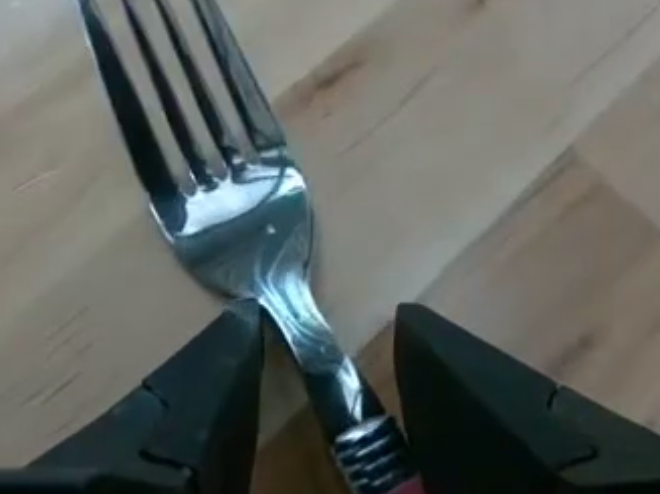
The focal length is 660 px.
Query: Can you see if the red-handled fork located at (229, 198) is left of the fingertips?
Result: Yes.
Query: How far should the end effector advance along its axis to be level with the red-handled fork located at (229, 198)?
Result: Approximately 0.7 cm.
